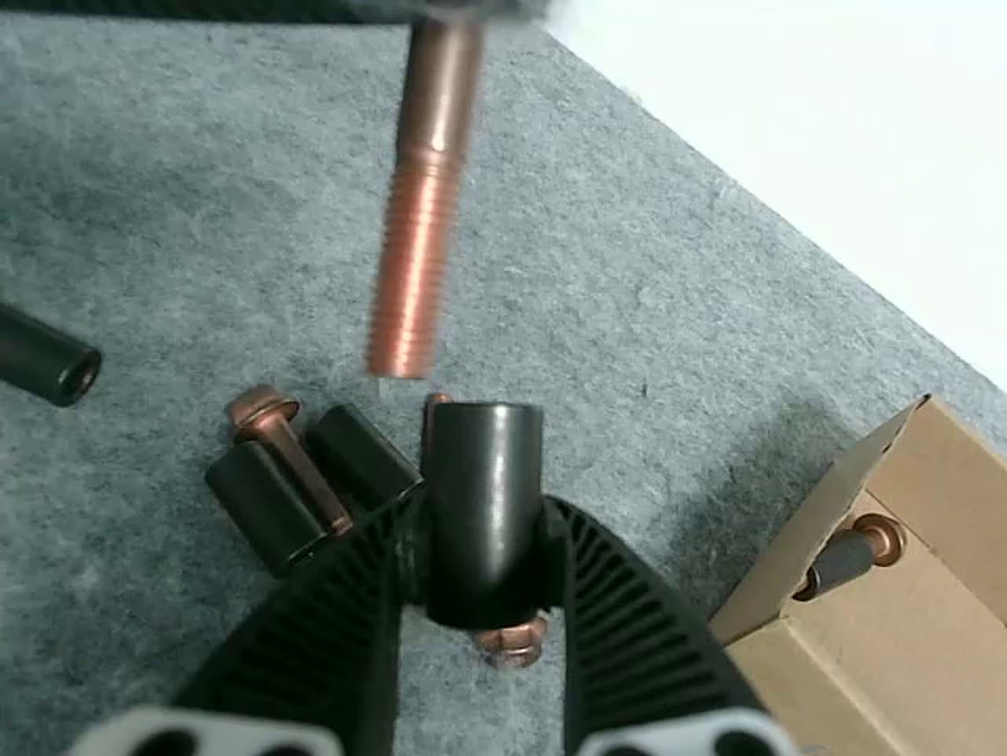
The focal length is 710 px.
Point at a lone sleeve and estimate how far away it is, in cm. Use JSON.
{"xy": [46, 356], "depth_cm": 17.9}
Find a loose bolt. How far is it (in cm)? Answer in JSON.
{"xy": [269, 427], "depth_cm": 19.3}
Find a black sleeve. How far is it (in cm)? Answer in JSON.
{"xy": [485, 490], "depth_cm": 11.9}
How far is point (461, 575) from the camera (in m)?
0.117
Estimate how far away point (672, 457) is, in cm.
26.6
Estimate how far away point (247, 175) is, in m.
0.264
